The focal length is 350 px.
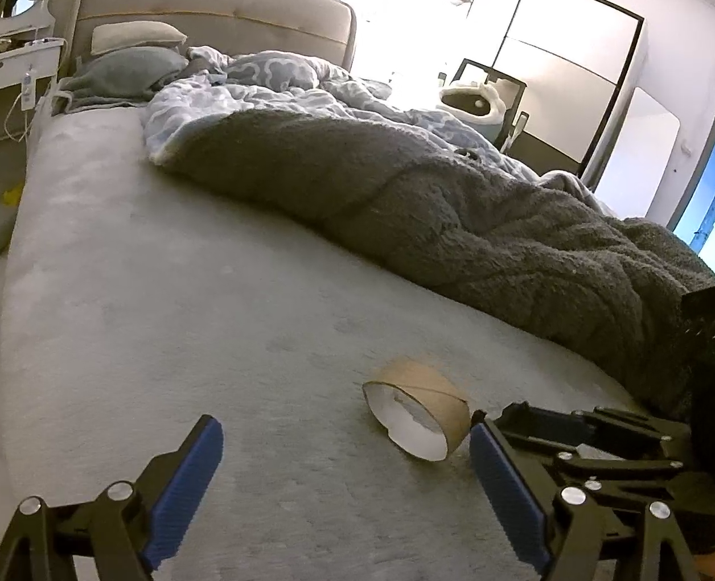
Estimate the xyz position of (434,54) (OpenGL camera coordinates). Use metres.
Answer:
(0.504, 1.537, -1.846)

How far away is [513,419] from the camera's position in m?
0.183

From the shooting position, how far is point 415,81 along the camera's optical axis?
6.457 ft

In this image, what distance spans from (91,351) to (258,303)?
0.116 metres

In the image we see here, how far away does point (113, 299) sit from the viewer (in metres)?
0.193

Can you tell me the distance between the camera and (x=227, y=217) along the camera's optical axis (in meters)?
0.309

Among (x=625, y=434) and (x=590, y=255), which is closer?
(x=625, y=434)

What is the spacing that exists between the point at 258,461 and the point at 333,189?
0.228m

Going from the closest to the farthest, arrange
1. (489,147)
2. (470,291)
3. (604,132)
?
(470,291)
(489,147)
(604,132)

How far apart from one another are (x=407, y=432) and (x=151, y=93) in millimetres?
997

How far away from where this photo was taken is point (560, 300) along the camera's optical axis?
0.280 metres

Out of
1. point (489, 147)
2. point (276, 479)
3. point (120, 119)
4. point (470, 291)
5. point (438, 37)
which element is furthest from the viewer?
point (438, 37)

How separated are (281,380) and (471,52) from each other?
2.387 meters

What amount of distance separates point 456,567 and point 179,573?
124mm

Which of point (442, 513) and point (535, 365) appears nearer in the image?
point (442, 513)

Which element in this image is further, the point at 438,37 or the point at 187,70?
the point at 438,37

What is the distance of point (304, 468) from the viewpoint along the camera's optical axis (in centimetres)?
14.8

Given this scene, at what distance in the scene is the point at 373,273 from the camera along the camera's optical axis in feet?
0.986

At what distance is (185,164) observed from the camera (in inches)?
12.39

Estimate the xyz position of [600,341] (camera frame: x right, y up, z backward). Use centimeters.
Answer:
(23.8, -4.3, -27.8)

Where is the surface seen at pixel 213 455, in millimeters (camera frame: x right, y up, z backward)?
(-46, -52, -96)

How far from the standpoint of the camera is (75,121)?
1.641 feet

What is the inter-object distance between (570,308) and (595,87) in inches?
78.62
